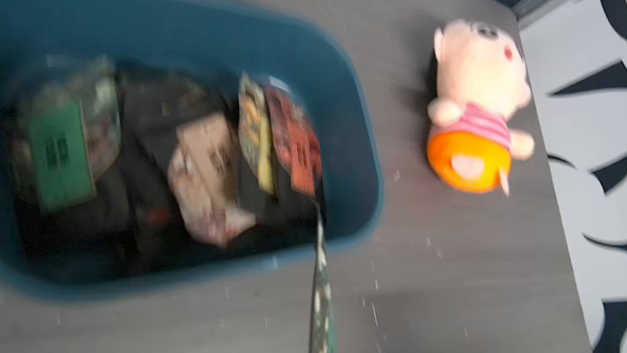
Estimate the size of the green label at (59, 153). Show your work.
True size ≈ 5.1 cm
Opposite edges: (51, 110), (69, 206)
Size in pixels = √((69 - 51)² + (206 - 110)²) = 98 px
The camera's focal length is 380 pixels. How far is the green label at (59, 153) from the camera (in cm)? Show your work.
Distance = focal length × true size / size in pixels = 380 × 5.1 / 98 = 19.8 cm
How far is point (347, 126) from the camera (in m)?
0.311
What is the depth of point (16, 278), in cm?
15.9
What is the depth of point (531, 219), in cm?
52.7
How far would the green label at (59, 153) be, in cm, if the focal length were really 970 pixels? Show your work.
Distance = focal length × true size / size in pixels = 970 × 5.1 / 98 = 50.5 cm
